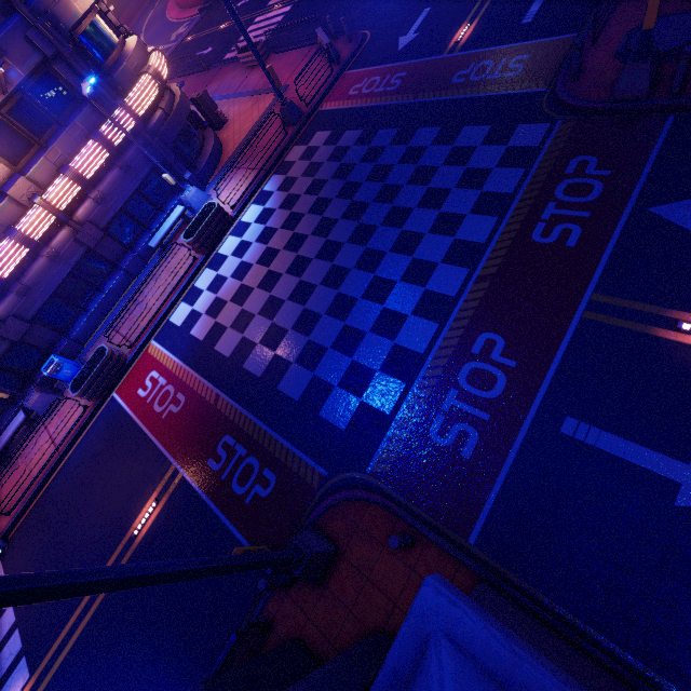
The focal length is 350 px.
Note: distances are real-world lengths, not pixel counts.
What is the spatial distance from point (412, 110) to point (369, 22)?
983cm

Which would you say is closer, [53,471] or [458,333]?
[458,333]

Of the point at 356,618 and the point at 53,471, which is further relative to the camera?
the point at 53,471

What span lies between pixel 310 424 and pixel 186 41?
4489cm

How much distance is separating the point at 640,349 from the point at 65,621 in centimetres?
1683

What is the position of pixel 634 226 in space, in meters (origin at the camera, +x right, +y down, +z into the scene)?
(6.75, -2.79, 8.07)

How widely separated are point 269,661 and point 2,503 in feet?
48.5

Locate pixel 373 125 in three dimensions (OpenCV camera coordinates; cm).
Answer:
(115, -919, 1445)

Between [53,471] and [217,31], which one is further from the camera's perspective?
[217,31]

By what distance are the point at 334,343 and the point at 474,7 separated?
1644 cm

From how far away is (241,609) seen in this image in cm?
821

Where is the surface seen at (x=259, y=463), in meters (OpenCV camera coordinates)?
(-2.42, 3.33, 9.73)

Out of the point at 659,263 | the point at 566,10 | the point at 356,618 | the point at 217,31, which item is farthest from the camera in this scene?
the point at 217,31

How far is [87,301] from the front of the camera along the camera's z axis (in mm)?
16688

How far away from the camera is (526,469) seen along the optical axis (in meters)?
6.95

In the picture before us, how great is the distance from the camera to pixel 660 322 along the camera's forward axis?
704cm

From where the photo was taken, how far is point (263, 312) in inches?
488

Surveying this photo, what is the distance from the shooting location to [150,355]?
1430 cm

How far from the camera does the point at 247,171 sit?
1712 cm

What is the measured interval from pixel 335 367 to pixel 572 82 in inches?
443

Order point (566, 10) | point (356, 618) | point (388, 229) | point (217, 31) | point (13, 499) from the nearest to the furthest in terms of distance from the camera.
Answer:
point (356, 618) → point (388, 229) → point (566, 10) → point (13, 499) → point (217, 31)

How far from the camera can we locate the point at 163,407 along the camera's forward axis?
12.5 meters

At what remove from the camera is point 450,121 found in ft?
40.9
